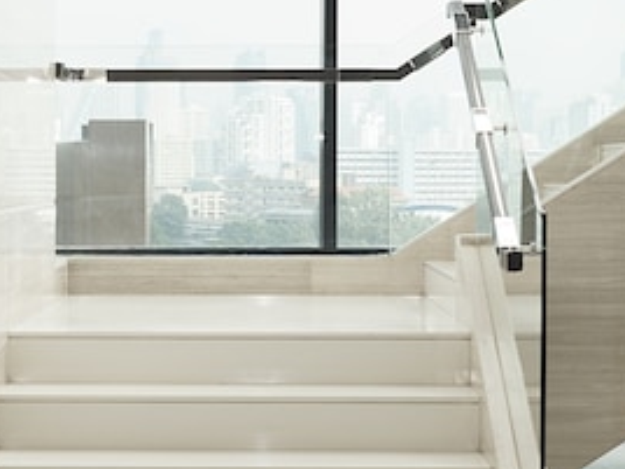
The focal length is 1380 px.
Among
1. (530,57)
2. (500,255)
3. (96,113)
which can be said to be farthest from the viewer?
(96,113)

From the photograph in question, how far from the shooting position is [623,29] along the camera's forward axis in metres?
5.25

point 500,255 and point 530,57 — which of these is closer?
point 500,255

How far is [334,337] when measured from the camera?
16.2ft

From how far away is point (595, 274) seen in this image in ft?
15.7

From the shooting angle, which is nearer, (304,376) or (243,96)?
(304,376)

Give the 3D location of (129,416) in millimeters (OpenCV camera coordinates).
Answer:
(-619, 615, 4624)

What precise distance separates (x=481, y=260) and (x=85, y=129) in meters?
2.63

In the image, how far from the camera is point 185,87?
685cm

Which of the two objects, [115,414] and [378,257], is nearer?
[115,414]

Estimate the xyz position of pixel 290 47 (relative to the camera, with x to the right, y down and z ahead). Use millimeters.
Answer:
(-114, -945, 6992)

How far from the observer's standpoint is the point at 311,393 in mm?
4739

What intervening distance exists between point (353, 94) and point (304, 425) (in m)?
2.73

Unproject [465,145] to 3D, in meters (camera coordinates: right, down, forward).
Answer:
(0.67, -0.39, 6.09)

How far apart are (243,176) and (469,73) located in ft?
6.33

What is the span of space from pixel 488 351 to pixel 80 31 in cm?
346

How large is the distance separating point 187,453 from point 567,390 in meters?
1.34

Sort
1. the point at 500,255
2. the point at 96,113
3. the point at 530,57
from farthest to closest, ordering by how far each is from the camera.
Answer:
the point at 96,113 → the point at 530,57 → the point at 500,255

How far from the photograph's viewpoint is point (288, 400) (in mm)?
4648

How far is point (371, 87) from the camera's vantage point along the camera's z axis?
22.9 feet

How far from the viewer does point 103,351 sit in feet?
16.2

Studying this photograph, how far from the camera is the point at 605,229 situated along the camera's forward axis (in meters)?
4.79

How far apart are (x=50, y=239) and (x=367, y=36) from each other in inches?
84.3
